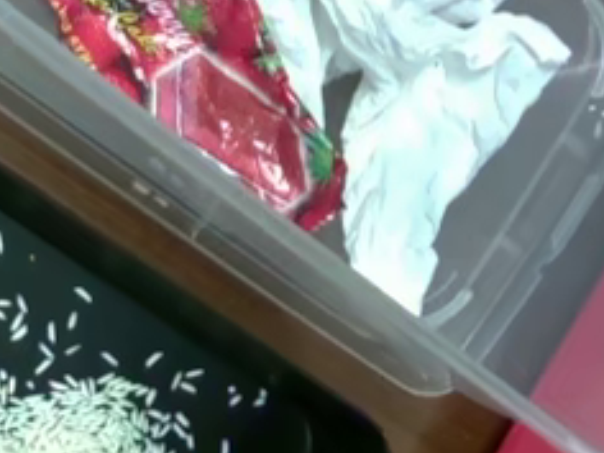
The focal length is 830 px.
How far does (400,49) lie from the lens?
0.886 feet

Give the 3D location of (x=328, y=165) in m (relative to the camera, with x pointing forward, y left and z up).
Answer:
(0.272, -0.007, 0.019)

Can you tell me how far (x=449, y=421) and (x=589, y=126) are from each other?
4.89 inches

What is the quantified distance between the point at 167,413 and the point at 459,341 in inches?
4.50

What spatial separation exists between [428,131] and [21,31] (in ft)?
0.490

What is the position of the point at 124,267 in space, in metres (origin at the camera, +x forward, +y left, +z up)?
(0.271, 0.059, -0.014)

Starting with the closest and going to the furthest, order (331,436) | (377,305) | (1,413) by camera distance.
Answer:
(377,305), (1,413), (331,436)

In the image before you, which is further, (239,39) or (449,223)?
(449,223)

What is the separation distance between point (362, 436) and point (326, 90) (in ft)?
0.389

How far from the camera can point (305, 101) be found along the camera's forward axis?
0.890ft

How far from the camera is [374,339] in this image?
12.28 inches

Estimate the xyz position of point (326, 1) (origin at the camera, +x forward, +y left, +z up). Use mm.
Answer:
(260, -6, 67)

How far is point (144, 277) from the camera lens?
27.3 cm

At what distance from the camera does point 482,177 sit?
0.329m

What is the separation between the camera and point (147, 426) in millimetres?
280

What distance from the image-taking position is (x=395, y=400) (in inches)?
12.70

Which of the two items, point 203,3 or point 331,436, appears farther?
point 331,436

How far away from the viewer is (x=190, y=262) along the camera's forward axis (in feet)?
0.936

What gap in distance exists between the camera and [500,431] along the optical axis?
342mm

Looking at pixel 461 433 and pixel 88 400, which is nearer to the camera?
pixel 88 400

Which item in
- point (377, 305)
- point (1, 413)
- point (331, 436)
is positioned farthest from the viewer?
point (331, 436)

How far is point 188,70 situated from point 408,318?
108 millimetres

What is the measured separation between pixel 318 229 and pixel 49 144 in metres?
0.093
